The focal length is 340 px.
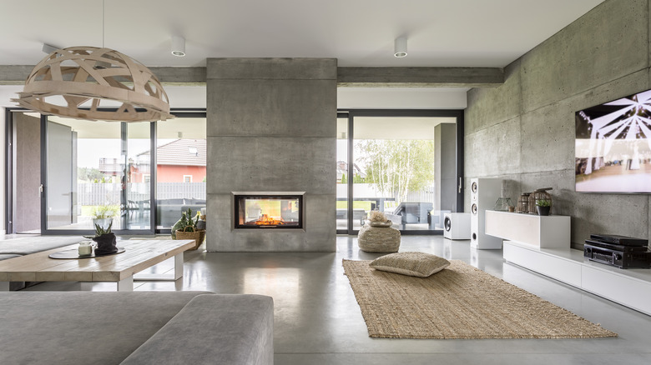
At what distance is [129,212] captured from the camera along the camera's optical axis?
22.7 feet

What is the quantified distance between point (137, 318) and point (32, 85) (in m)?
1.94

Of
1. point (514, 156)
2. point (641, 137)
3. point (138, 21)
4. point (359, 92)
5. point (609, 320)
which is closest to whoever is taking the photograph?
point (609, 320)

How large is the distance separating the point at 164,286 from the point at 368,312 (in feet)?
6.74

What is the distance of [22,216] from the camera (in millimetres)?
6977

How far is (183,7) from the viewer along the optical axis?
3.88 m

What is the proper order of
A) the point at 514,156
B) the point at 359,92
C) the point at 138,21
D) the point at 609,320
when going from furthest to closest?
the point at 359,92
the point at 514,156
the point at 138,21
the point at 609,320

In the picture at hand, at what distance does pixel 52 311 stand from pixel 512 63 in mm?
6241

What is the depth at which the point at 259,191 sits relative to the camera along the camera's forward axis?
5363 millimetres

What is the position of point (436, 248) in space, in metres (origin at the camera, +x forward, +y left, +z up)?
(5.58, -1.79, -1.08)

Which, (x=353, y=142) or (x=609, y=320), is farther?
(x=353, y=142)

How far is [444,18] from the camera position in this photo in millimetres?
4125

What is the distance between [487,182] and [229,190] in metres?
4.23

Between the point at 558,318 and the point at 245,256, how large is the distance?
3.77m

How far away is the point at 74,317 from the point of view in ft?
4.28

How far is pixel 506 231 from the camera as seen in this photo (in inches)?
188

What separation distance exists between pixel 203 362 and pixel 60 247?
3.33 meters

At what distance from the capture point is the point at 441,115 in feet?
23.2

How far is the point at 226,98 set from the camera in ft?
17.6

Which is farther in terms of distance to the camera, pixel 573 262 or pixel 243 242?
pixel 243 242

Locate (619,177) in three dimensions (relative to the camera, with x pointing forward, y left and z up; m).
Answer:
(3.37, -2.88, 0.04)

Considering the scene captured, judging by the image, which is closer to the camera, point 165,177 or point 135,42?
point 135,42

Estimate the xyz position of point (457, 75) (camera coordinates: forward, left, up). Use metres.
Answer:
(5.73, -2.20, 1.79)
